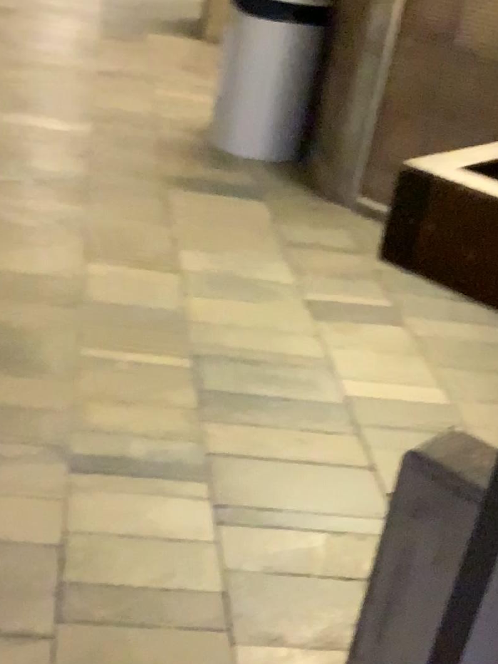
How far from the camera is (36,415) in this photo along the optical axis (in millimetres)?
2296

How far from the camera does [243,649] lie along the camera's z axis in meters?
1.71

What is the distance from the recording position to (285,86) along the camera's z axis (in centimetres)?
457

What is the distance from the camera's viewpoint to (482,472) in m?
1.39

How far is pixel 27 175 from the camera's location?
152 inches

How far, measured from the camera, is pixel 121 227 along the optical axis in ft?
11.7

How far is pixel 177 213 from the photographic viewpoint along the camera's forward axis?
12.5ft

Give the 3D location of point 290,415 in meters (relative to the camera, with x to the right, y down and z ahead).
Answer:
(0.10, 0.21, 2.51)

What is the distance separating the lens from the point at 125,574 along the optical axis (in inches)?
72.5

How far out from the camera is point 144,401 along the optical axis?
245cm

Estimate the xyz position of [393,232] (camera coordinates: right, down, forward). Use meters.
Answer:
(0.16, -0.11, 1.12)

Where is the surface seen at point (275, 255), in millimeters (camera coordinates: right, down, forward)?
(97, -270, 3604)

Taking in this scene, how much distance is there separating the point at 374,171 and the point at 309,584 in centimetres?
249
